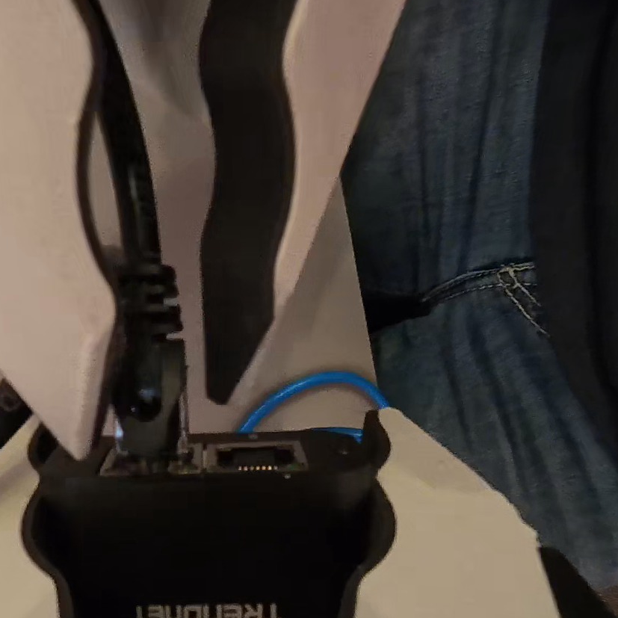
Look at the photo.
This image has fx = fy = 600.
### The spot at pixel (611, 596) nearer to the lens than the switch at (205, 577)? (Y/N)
N

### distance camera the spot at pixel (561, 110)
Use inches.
14.1 in

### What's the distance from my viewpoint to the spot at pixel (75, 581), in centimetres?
8.6 cm

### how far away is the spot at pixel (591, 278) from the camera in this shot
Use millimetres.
353 mm

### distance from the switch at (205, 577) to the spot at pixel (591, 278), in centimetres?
31.1 cm

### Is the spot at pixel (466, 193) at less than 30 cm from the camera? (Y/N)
N

